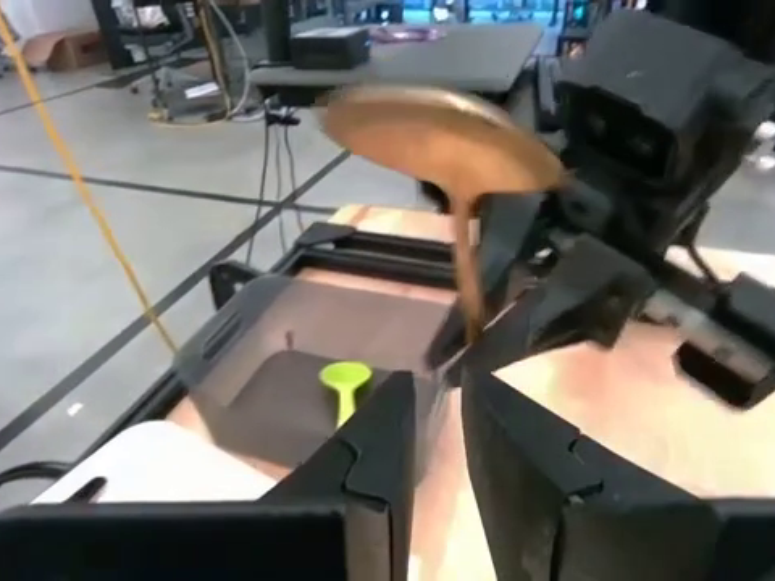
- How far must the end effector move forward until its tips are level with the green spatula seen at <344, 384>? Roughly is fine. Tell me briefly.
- I'd say 0.28 m.
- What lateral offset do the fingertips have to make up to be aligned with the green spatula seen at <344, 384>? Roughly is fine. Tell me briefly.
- Approximately 0.04 m left.
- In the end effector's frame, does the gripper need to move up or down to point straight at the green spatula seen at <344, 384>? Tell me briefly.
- It's down in the gripper's frame.
